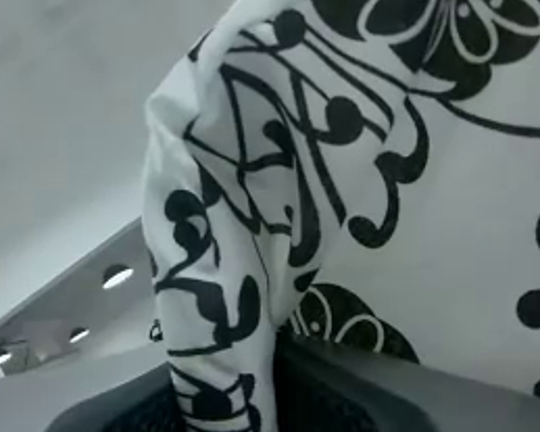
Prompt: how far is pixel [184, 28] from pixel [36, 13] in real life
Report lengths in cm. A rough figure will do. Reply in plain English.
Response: ~179 cm

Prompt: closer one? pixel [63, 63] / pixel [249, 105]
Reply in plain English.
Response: Pixel [249, 105] is closer.

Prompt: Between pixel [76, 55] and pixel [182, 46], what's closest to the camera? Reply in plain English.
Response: Pixel [76, 55] is nearer.

